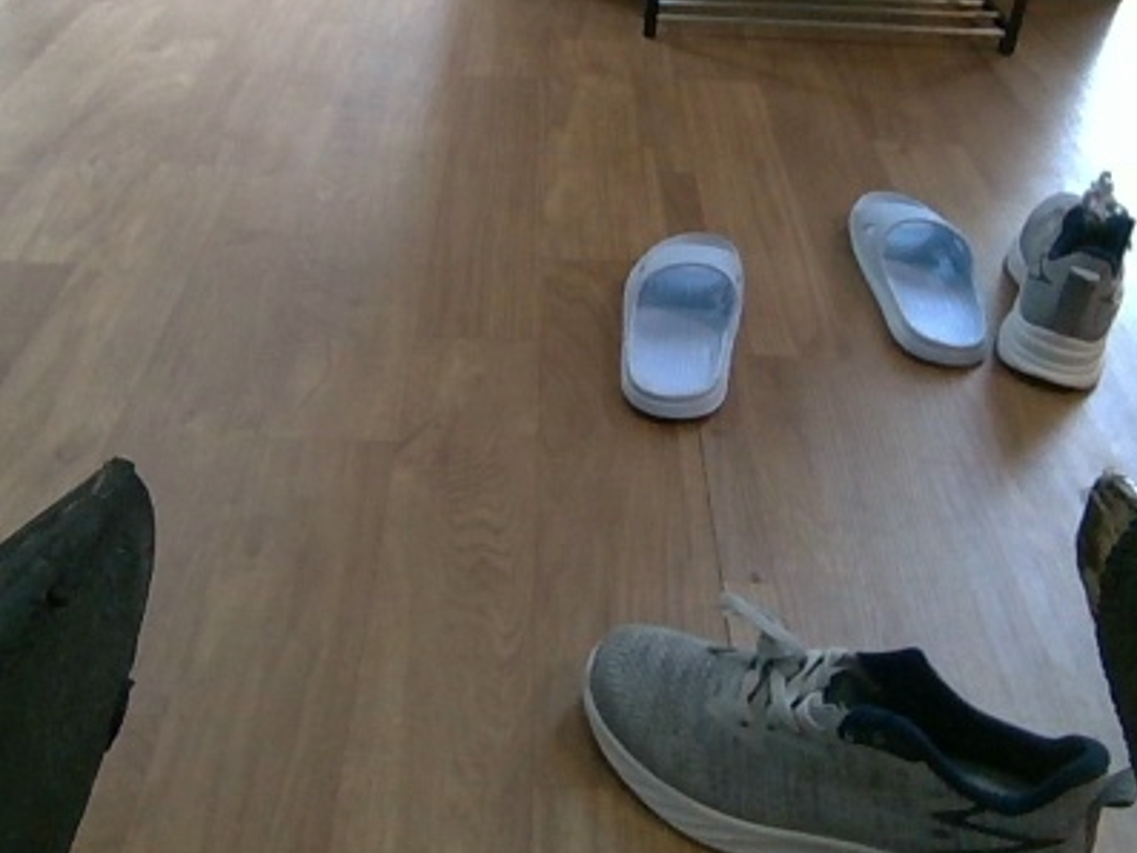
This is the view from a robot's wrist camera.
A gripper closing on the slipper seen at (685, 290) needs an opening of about 91 millimetres.
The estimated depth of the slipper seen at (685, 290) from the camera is 968 millimetres.
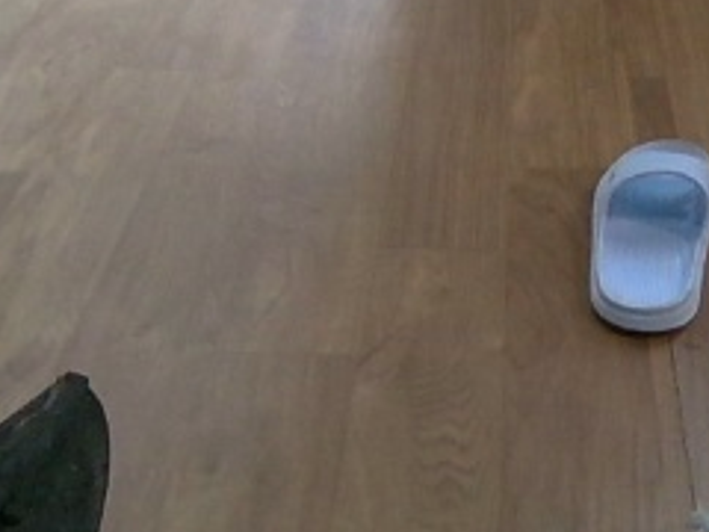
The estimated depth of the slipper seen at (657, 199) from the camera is 978 millimetres.
